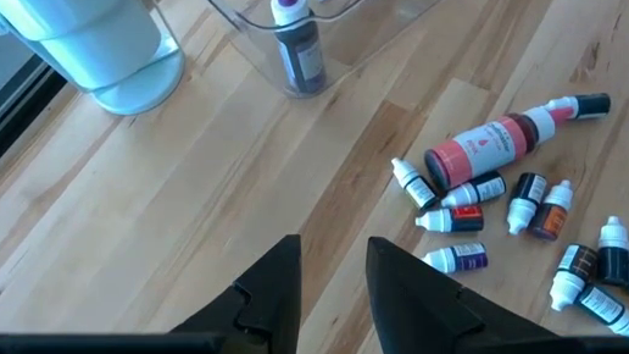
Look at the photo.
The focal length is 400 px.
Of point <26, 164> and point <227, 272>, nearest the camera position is point <227, 272>.
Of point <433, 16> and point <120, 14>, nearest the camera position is point <120, 14>.
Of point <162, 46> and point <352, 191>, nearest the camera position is point <352, 191>.
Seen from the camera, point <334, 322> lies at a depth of 29.8 centimeters.
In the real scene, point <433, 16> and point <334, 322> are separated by 31.0 centimeters, point to point.
